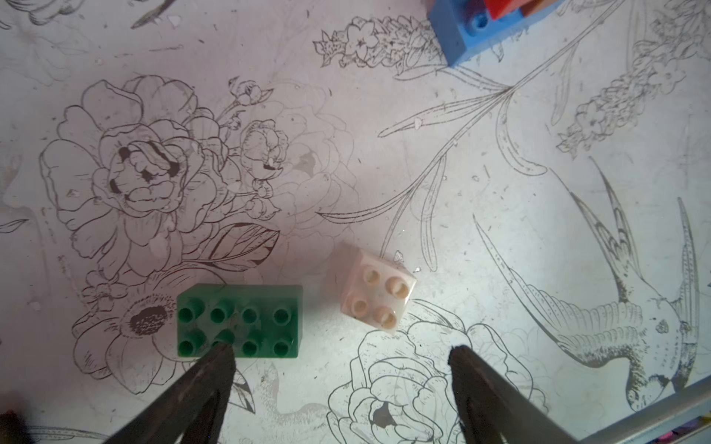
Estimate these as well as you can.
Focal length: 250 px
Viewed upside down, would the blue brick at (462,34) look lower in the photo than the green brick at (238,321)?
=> Yes.
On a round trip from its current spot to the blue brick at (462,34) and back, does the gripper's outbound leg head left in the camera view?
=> No.
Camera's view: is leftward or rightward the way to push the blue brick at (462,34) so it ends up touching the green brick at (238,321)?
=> Leftward.
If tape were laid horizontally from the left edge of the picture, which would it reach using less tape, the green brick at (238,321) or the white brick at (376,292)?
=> The green brick.
